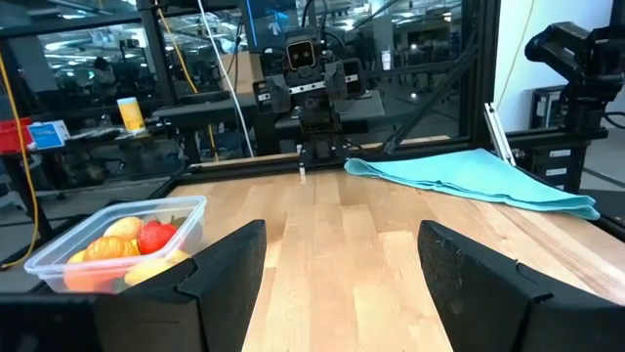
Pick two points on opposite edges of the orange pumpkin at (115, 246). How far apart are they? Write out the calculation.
Actual span ~ 5.4 cm
Endpoints: (86, 250), (132, 245)
Span in the image = sqrt((132 - 86)**2 + (250 - 245)**2) = 46 px
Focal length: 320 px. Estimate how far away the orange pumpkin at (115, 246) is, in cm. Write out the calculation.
Distance from the camera = focal length * actual span / span in the image = 320 * 5.4 / 46 = 37.6 cm
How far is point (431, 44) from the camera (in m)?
3.33
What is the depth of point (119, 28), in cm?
330.3
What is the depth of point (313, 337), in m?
0.30
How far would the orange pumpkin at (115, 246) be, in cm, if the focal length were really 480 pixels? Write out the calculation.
Distance from the camera = focal length * actual span / span in the image = 480 * 5.4 / 46 = 56.3 cm
